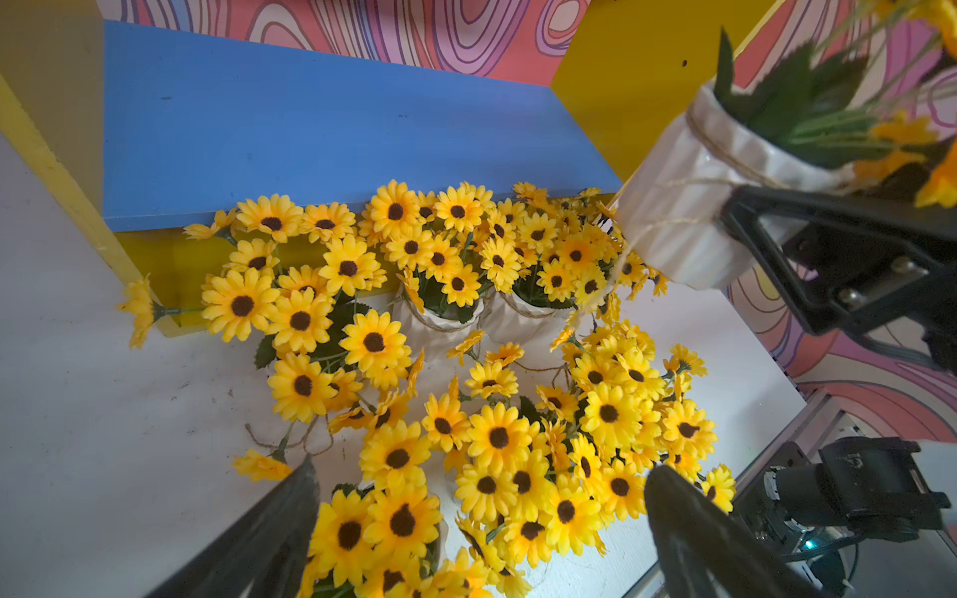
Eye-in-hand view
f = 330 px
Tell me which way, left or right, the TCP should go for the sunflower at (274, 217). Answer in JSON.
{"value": "left"}
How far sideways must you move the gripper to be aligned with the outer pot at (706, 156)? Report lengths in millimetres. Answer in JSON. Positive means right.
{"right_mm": 107}
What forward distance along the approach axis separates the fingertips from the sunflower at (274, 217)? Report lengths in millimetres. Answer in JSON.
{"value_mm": 139}
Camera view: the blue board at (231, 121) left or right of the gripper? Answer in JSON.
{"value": "left"}
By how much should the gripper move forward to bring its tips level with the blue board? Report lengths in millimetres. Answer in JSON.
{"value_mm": 227}
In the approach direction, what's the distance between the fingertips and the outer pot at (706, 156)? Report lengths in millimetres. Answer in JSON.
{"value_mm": 108}
